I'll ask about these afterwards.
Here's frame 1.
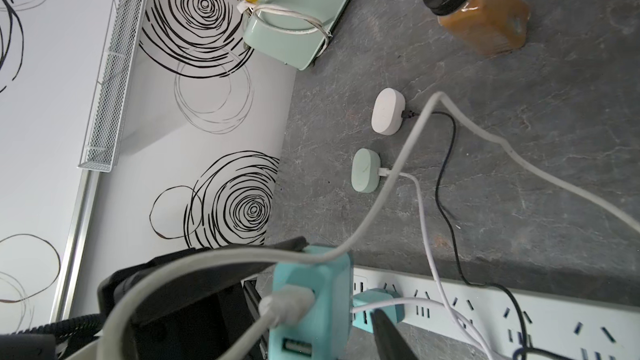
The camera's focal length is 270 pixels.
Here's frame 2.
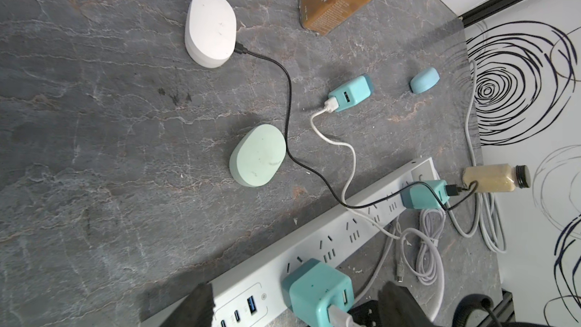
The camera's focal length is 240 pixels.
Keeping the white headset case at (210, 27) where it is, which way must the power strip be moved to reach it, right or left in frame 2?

left

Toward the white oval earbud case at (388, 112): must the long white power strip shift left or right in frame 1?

left

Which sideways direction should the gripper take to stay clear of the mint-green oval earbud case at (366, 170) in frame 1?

left

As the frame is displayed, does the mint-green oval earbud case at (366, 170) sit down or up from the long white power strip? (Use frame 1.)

up

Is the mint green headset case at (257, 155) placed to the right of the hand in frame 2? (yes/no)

no

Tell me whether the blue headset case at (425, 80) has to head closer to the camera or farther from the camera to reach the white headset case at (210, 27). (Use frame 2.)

closer

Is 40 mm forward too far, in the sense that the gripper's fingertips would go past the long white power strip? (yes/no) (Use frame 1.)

no

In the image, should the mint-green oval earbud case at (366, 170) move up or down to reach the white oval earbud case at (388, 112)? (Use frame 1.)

up

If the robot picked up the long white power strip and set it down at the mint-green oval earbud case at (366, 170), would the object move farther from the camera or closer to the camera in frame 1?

farther

